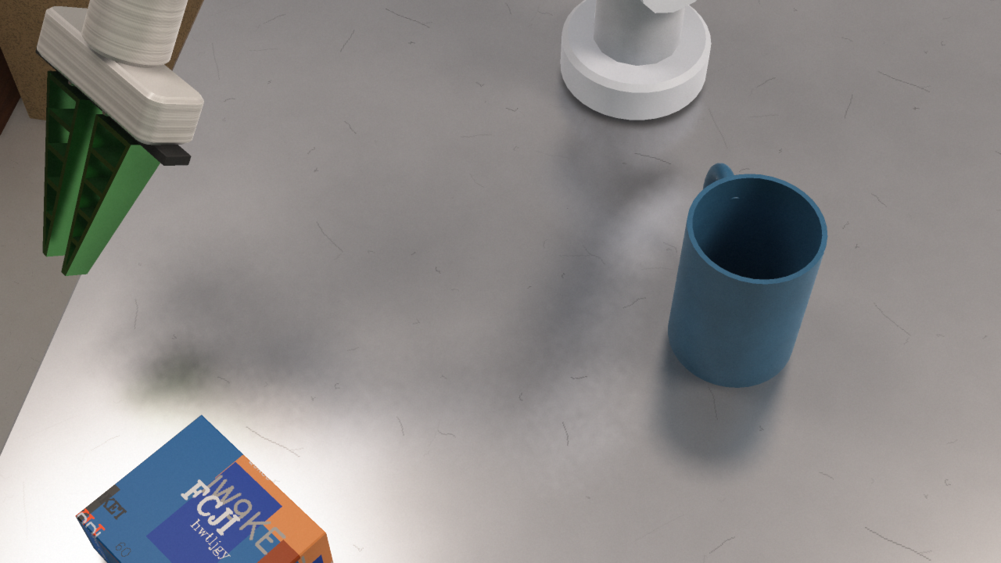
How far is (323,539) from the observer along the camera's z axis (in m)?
0.72

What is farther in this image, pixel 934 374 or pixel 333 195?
pixel 333 195

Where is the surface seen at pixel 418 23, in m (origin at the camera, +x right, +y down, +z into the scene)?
(-0.060, -0.190, 1.001)

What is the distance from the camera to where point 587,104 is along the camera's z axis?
3.102ft

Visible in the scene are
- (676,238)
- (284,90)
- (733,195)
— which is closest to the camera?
(733,195)

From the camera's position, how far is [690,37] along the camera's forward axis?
0.94m

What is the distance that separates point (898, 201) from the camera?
35.54 inches

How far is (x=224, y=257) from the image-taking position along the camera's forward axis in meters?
0.88

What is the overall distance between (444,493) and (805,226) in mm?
256

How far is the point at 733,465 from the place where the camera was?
788 millimetres

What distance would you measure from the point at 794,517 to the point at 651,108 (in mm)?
306

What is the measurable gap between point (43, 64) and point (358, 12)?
3.431ft

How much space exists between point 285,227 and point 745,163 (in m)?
0.31

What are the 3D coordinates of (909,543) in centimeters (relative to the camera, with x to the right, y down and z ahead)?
(22.8, 14.6, 76.0)

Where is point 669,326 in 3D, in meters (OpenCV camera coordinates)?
(0.103, 0.028, 0.836)

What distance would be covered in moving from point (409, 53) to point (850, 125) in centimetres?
31.6

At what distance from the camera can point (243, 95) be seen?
95.9cm

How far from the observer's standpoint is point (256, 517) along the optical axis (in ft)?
2.37

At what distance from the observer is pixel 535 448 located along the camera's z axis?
795mm

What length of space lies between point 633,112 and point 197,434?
374mm

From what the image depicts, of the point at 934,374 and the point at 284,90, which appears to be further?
the point at 284,90

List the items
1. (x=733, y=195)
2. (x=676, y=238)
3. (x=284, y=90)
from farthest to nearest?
1. (x=284, y=90)
2. (x=676, y=238)
3. (x=733, y=195)
